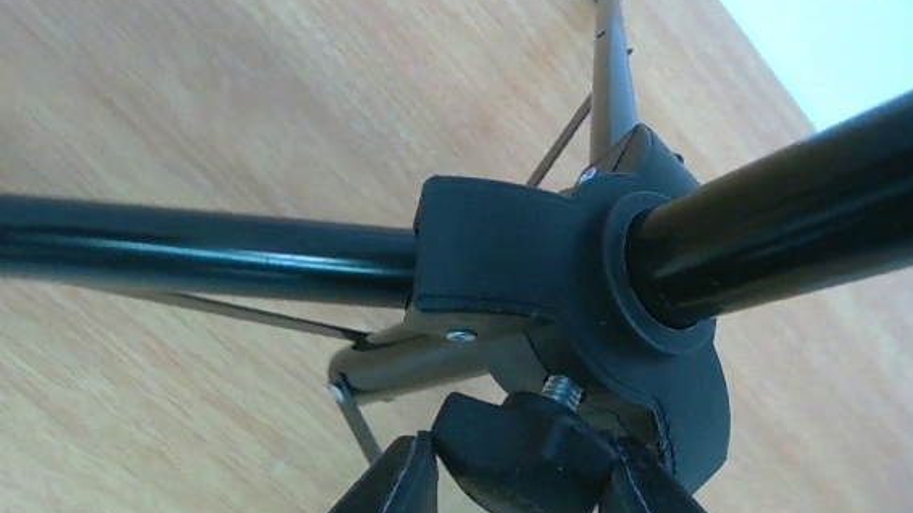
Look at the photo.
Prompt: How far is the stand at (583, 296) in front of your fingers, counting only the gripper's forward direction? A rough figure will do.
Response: 7mm

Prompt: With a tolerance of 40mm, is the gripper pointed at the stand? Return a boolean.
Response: True

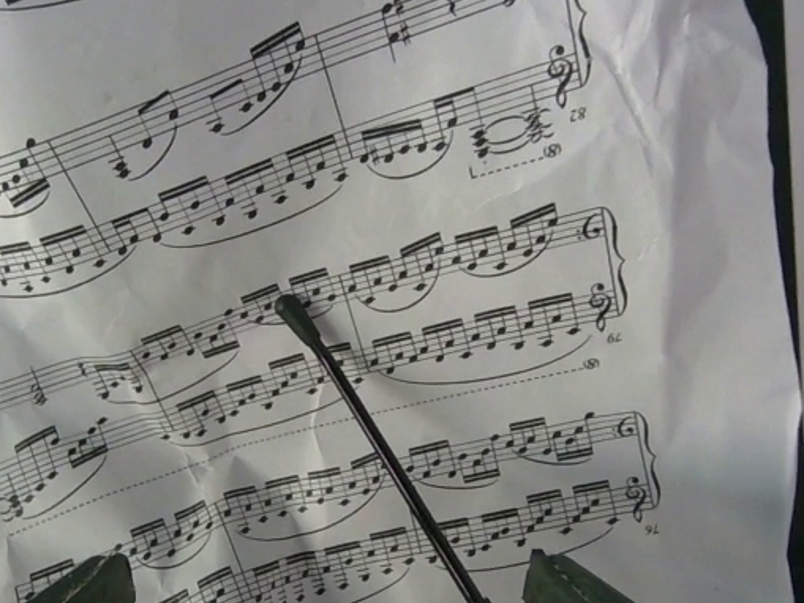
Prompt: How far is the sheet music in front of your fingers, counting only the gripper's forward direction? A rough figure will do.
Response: 55mm

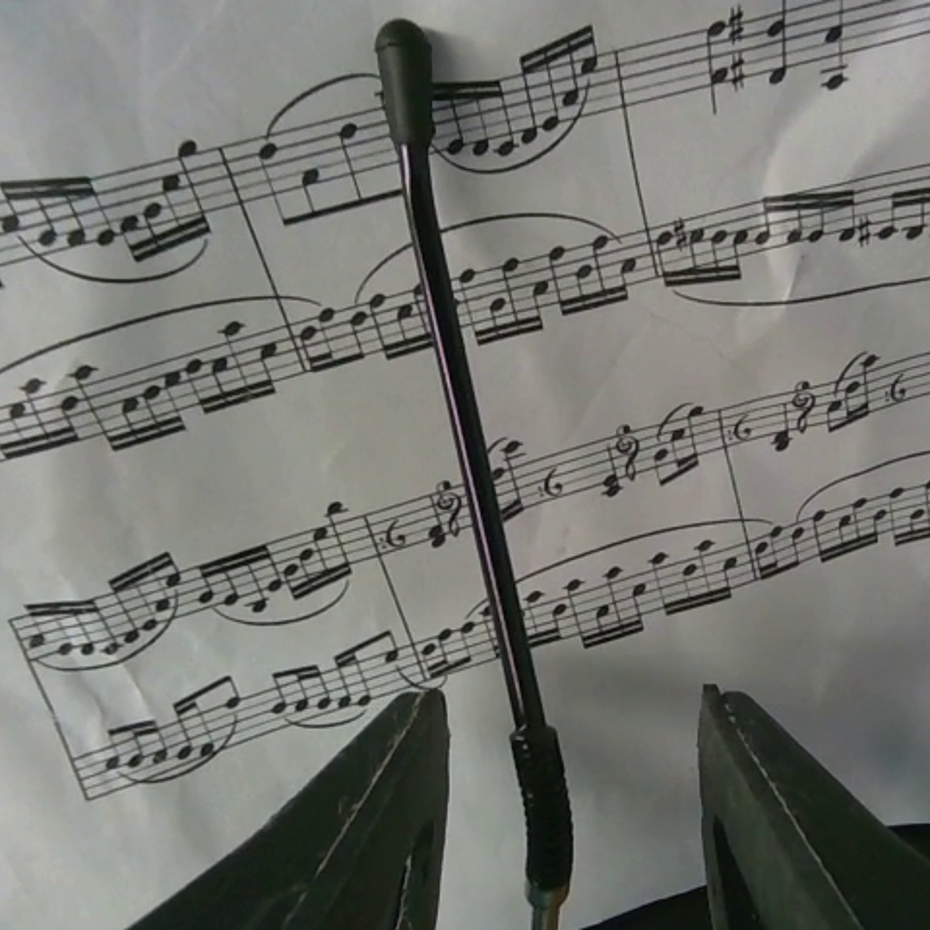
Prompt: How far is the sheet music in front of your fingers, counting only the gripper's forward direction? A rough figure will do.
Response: 26mm

